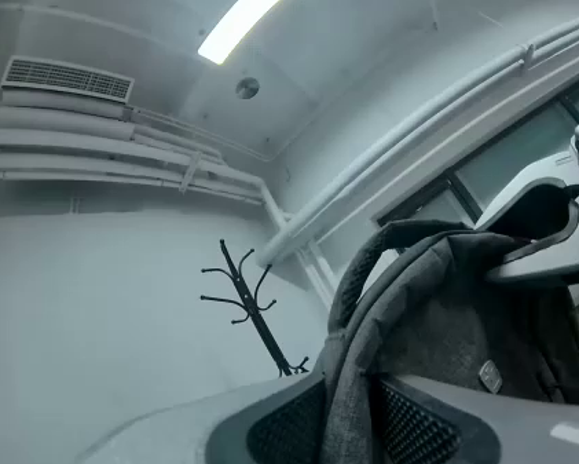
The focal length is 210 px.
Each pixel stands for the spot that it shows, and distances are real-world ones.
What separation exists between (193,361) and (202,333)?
221mm

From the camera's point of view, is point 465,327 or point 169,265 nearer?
point 465,327

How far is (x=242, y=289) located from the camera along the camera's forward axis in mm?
1025

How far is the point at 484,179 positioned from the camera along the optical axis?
1.533 meters

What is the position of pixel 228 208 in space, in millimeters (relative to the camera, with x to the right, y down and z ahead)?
(-725, -286, 2589)

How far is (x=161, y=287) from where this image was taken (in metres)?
1.488

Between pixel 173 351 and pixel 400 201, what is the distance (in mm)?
2414

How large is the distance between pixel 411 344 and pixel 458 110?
1.993m

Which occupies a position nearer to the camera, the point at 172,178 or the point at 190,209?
the point at 172,178

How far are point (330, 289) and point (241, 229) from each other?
123.3 centimetres

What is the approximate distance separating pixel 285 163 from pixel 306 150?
313 mm

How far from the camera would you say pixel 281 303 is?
7.015 ft

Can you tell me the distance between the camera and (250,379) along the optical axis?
4.573 ft

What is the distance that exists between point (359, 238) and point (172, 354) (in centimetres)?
192.4

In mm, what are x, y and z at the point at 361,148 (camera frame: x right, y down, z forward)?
(673, -866, 1982)

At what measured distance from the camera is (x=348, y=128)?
2.099 meters

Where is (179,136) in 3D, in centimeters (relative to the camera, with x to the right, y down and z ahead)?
(-99.2, -84.9, 181.7)

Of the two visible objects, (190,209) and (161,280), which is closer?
(161,280)

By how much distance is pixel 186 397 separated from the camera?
1.068m

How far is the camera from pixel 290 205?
2.498 meters

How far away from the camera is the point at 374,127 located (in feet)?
6.259
